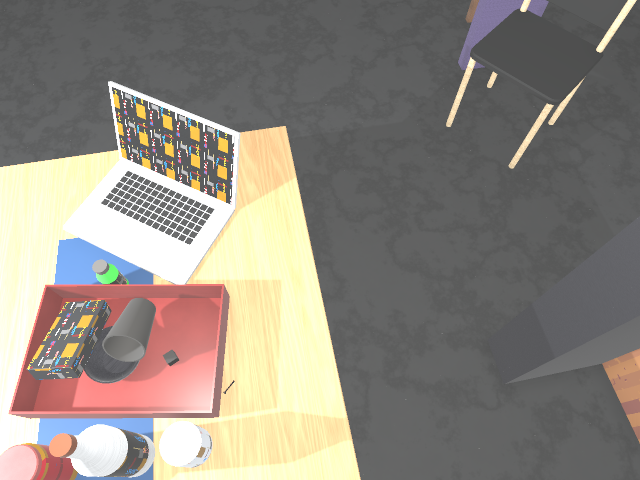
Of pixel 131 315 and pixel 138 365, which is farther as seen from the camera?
pixel 138 365

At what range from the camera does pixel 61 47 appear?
262.4cm

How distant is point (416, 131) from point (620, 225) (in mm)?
1043

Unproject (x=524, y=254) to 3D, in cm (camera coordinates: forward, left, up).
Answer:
(205.3, -90.8, -6.4)

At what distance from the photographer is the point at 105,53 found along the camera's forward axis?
2.606 metres

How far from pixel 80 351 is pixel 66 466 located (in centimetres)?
20.4

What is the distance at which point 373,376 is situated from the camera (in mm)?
1801

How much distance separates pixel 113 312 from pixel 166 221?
245 mm

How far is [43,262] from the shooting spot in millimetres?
1091

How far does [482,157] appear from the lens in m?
2.299

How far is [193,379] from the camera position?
38.08 inches

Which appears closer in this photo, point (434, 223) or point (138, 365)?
point (138, 365)

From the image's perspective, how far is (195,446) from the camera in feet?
2.663

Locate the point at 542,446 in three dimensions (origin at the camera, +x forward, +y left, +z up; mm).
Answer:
(1692, -815, -756)

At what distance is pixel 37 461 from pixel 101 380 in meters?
0.193

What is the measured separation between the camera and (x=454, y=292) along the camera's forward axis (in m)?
1.966

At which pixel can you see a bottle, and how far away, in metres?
(105, 451), 0.713 metres

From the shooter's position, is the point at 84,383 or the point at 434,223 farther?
the point at 434,223
